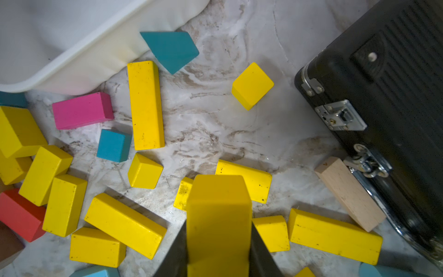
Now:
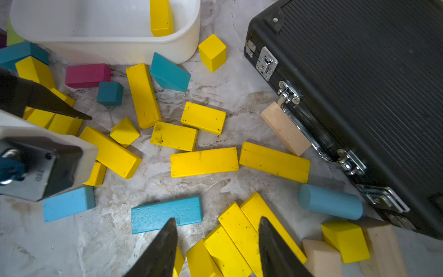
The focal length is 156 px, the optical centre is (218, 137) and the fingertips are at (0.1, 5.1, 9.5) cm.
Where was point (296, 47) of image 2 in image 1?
[403, 106]
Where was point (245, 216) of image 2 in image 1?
out of view
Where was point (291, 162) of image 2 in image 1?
[359, 240]
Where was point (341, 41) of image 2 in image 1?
out of view
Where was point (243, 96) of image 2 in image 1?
[292, 144]
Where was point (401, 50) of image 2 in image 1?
out of view
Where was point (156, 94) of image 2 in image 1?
[174, 144]
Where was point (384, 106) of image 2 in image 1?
out of view
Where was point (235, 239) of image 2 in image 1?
out of view
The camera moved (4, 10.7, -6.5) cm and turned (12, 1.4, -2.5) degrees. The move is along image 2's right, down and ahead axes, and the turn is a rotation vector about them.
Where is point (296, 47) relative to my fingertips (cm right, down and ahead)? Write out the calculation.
Match in image 1: (403, 106)
Lens distortion: small
Without the rotation = (403, 106) rotated by (-12, -1.4, 2.5) degrees = (392, 147)
Shift in y = 147 - 47 = 100 px
Pixels from centre = 147 - 137 = 10 px
Depth = (focal length * move down - pixels from centre * move ahead) / shift = (156 * 10.7 - 10 * (-6.5)) / 100 = (1669.2 - (-65)) / 100 = 1734.2 / 100 = 17.3 cm
Right of the camera: about 8.7 cm
Down from the camera: about -9.3 cm
From the fingertips = (right, down, depth) - fingertips = (8.7, -9.3, 17.3) - (0.1, 5.1, 9.5) = (8.6, -14.4, 7.8) cm
Between the fingers? no
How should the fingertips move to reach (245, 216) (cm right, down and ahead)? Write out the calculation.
Match in image 1: out of view, so can't triangulate
Estimated depth: about 19.6 cm
Right of the camera: about 3.5 cm
Down from the camera: about 9.2 cm
From the fingertips = (right, down, depth) - fingertips = (3.5, 9.2, 19.6) - (0.1, 5.1, 9.5) = (3.4, 4.1, 10.1) cm
Between the fingers? no
